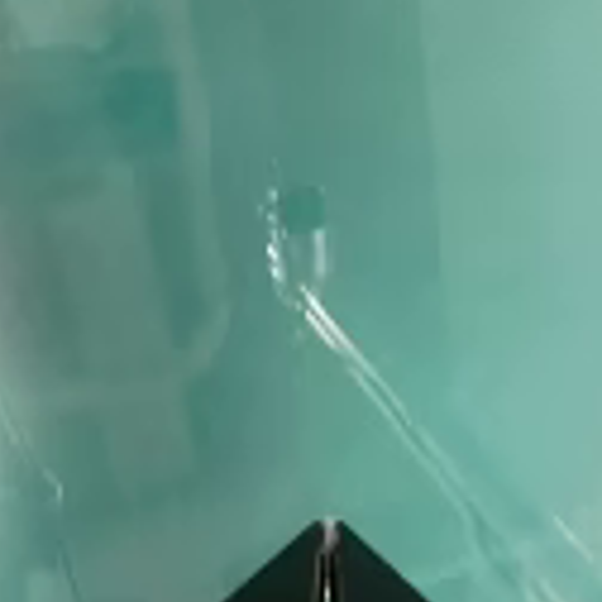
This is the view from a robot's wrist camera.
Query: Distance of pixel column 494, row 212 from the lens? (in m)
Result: About 0.31 meters.
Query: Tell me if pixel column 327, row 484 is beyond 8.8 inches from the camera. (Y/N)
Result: Y.
